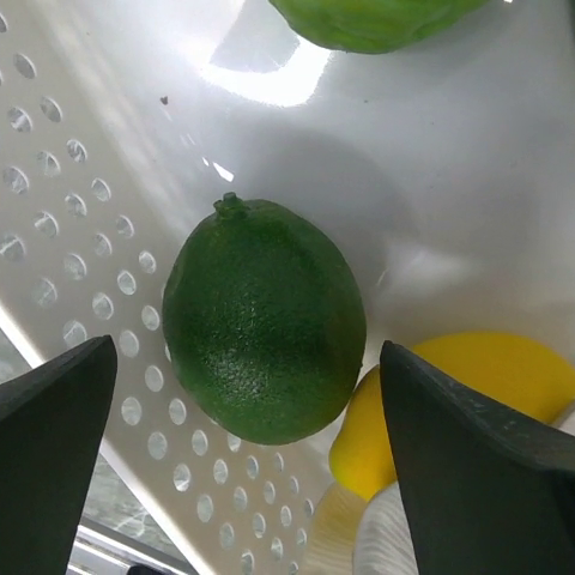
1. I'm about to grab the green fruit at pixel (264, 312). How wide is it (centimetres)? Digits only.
6.4
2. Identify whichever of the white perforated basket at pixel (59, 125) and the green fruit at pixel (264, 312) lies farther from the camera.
white perforated basket
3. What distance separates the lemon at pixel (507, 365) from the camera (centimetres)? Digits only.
15.9
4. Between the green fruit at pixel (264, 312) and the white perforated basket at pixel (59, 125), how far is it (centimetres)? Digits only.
9.5
